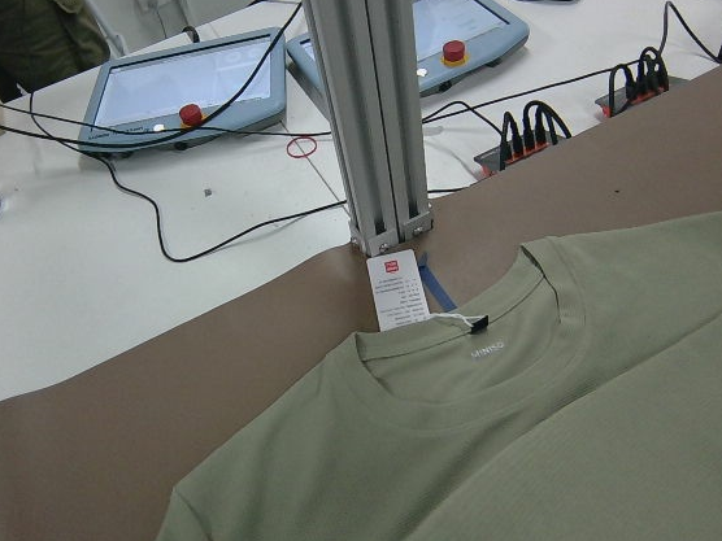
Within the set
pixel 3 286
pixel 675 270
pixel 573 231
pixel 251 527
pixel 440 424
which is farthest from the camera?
pixel 3 286

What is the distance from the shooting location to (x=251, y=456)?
16.47 inches

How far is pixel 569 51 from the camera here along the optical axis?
832 mm

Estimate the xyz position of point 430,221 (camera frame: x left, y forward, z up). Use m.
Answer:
(-0.060, 0.520, 0.043)

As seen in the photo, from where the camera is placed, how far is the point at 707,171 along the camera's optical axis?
52.2cm

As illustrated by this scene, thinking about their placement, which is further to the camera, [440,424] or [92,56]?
[92,56]

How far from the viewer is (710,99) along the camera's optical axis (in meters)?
0.578

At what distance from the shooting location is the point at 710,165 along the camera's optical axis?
1.724 ft

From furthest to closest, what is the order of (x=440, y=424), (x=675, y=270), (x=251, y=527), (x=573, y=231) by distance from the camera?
(x=573, y=231), (x=675, y=270), (x=440, y=424), (x=251, y=527)

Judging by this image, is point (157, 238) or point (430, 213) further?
point (157, 238)

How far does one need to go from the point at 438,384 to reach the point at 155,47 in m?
0.798

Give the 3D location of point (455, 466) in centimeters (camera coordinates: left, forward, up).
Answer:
(-6.1, 39.5, -12.8)

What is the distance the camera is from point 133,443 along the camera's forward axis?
44.0 centimetres

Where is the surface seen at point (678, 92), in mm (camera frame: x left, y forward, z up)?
(-310, 590, 174)

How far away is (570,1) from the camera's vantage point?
2.974 feet

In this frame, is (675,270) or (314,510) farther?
(675,270)

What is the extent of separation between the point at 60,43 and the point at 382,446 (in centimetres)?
120.8

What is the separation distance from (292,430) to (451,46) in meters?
0.579

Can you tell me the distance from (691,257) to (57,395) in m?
0.509

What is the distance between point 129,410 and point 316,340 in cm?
15.2

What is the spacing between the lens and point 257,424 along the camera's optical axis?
43.2 cm

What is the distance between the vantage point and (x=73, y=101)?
3.082 feet

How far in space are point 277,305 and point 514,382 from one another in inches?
7.83
